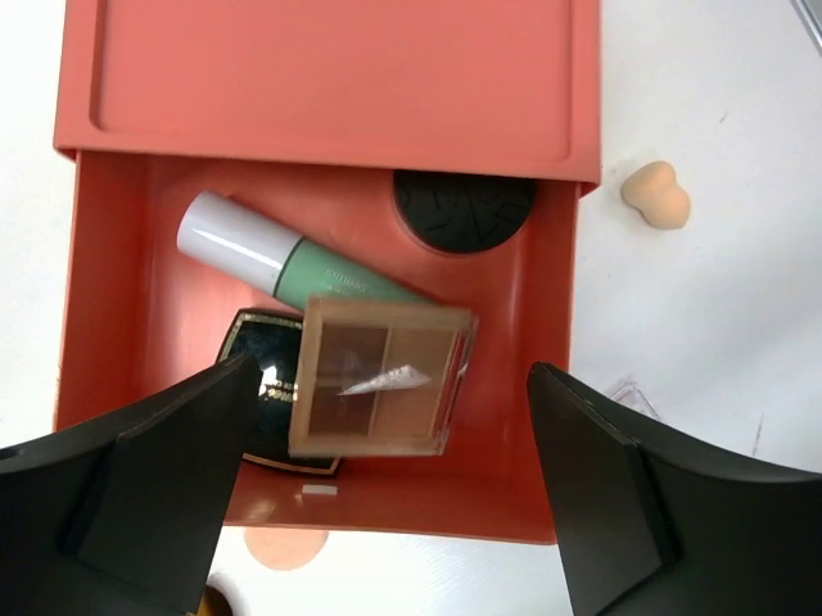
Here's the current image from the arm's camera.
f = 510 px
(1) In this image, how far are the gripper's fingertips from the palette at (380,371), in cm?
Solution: Looks like 5.1 centimetres.
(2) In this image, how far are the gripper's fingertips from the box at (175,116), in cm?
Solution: Looks like 10.9 centimetres.
